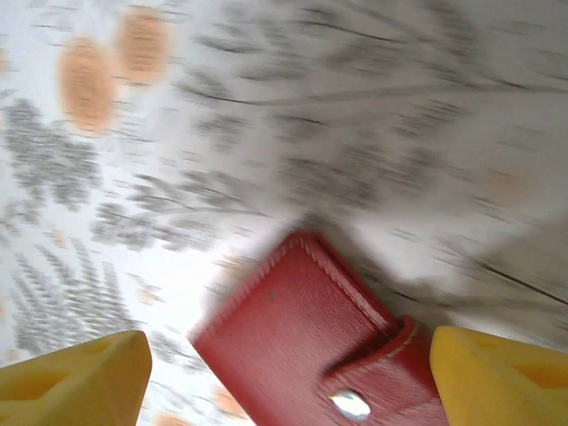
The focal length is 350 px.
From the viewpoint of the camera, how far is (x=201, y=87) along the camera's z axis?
13.0cm

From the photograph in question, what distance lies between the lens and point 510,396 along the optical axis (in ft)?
0.205

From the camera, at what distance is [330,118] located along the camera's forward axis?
10.9 cm

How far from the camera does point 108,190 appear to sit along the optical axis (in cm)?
17.0

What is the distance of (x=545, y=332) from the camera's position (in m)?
0.094

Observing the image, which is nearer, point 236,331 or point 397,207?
point 397,207

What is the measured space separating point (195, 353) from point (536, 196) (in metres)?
0.152

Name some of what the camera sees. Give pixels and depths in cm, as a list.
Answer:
- card holder (297, 342): 11.8 cm

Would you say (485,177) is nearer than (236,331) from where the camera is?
Yes

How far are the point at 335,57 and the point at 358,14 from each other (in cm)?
1.3

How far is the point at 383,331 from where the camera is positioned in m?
0.104

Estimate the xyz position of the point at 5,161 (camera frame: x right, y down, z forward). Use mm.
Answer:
(-173, -32, 211)

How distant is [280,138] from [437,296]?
0.072 m

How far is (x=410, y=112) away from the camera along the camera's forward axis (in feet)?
0.322

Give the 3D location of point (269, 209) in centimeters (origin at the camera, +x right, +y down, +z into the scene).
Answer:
(-0.6, -0.1, 12.8)

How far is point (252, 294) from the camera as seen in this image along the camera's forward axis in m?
0.124

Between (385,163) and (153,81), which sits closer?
(385,163)

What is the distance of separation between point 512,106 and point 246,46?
8.3 centimetres
